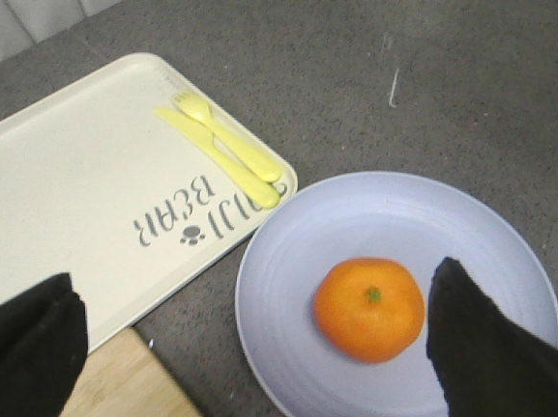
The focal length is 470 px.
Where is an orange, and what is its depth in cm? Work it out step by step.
Position in the image: (368, 299)
Endpoints: (331, 269), (408, 345)
Apparent size = √((408 - 331)² + (345 - 269)²) = 108 px
Physical size ≈ 6.8 cm
Depth = focal length × physical size / apparent size = 470 × 6.8 / 108 = 29.6 cm
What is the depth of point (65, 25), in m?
0.578
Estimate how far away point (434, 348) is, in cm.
9.8
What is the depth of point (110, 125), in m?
0.479
